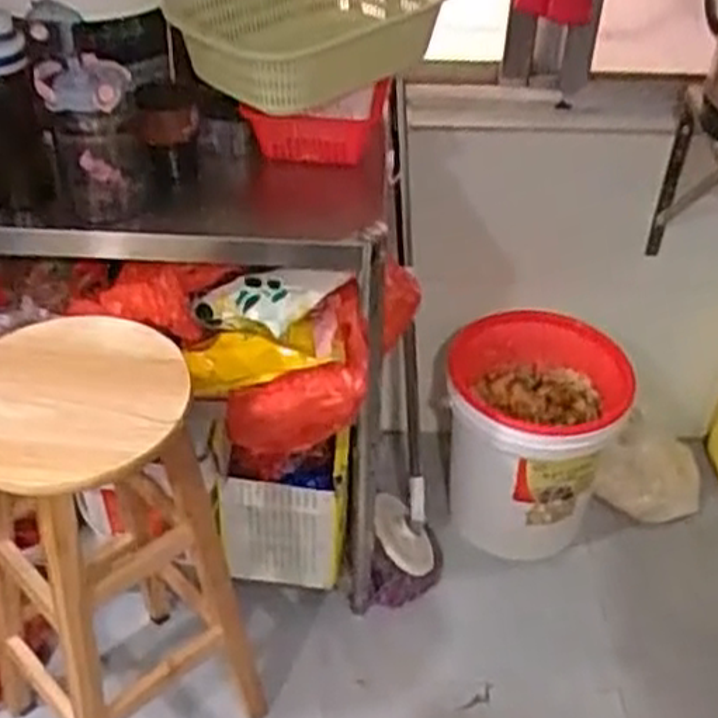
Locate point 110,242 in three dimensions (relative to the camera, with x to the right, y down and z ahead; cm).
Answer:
(-33.0, -15.5, 128.7)

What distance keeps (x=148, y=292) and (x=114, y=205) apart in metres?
0.140

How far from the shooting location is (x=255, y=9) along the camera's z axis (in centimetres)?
140.4

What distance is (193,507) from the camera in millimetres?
1263

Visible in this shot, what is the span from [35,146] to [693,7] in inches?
41.57

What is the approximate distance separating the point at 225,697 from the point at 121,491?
0.365 meters

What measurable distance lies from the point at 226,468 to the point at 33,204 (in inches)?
19.80

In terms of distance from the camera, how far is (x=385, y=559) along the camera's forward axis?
1.757 meters

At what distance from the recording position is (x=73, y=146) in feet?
4.142

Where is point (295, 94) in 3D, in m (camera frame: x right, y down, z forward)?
(-0.081, -0.338, 1.250)

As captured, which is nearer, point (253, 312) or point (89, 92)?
point (89, 92)

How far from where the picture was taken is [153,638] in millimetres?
1672

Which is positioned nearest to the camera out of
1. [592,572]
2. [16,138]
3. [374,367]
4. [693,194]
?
[16,138]

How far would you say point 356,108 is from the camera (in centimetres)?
131.1

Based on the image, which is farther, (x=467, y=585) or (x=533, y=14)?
(x=467, y=585)

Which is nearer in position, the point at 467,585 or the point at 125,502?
the point at 125,502

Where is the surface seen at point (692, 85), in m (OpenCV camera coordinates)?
(0.522, -0.430, 1.553)

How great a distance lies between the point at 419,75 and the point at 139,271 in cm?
60.2

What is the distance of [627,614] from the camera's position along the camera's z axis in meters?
1.761

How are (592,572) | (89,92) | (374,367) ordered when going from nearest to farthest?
(89,92) → (374,367) → (592,572)

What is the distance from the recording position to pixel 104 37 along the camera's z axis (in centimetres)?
122.0

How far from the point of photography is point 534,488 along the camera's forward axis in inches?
68.17

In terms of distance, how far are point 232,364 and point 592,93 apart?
74.3 centimetres
